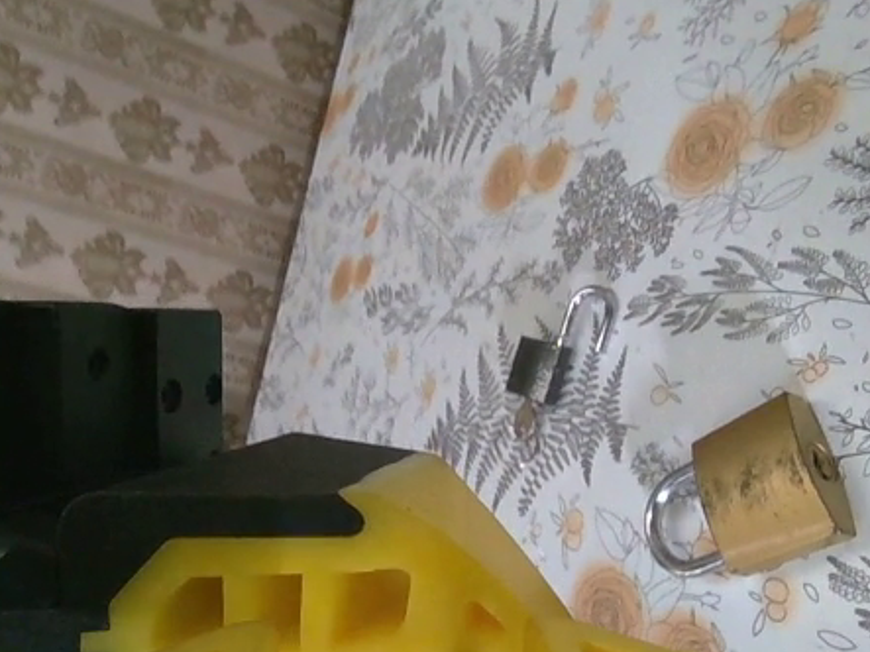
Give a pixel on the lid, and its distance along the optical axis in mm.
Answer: I can't find the lid in this picture.
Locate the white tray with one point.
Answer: The camera can't see the white tray from here.
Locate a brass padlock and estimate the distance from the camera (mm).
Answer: (764,482), 235 mm
